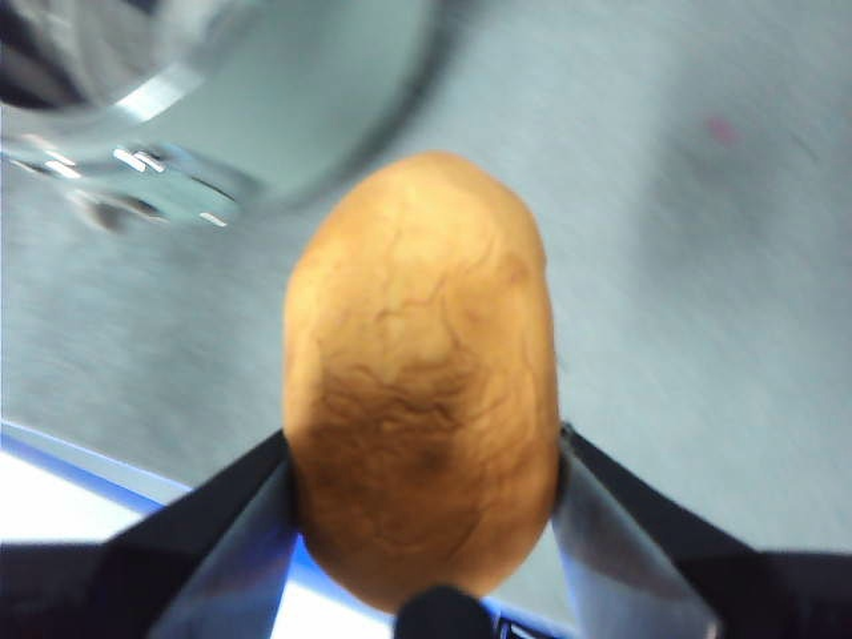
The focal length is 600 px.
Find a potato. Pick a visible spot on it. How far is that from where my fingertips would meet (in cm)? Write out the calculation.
Where the fingertips would meet: pixel (435, 433), depth ≈ 13.4 cm
Potato: pixel (420, 388), depth ≈ 9.3 cm
Ahead = object depth − fingertip depth = 9.3 − 13.4 = -4.1 cm
Right of the fingertips ≈ -0.2 cm
Down from the fingertips ≈ -1.5 cm
Total distance = √(ahead² + right² + down²) = √((-4.1)² + (-0.2)² + (-1.5)²) = 4.4 cm
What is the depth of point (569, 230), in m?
0.308
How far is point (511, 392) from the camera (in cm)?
9.7
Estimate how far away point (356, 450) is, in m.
0.096
